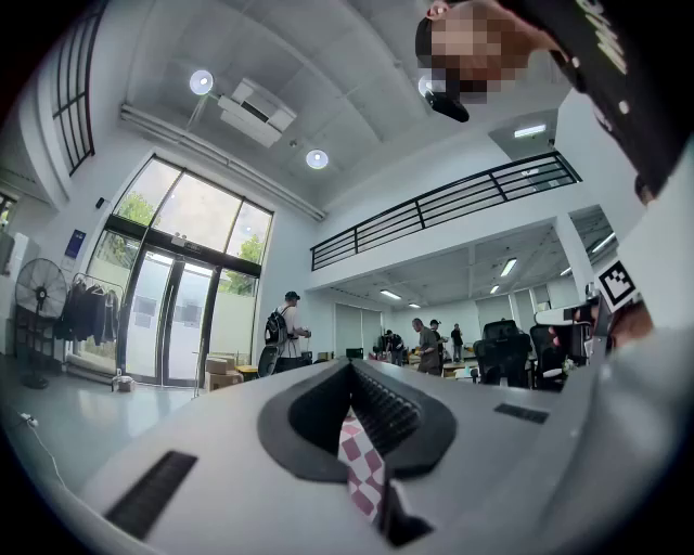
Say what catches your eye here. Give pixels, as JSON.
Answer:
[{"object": "glass doors", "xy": [168, 326]}, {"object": "blue sign", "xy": [73, 242]}]

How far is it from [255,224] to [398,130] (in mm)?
4558

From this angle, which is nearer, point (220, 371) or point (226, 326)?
point (220, 371)

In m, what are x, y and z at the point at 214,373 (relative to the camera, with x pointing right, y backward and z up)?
(-2.068, -1.907, -1.477)

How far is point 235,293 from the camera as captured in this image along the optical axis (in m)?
3.180

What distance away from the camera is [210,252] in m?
2.833

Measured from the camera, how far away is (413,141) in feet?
10.492

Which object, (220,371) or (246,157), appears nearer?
(220,371)

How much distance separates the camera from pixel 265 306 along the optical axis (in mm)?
3371

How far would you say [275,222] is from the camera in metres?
4.056

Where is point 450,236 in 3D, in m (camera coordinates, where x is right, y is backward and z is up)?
(1.658, -2.324, 0.675)

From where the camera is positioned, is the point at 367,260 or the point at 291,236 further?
the point at 291,236

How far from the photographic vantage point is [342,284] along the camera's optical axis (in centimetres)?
475.4

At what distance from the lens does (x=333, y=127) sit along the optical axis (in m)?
3.259

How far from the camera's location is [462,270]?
11.799ft

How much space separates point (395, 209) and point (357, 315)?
4082 millimetres

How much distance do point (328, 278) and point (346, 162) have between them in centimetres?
347.6

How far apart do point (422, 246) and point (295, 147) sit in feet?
13.602
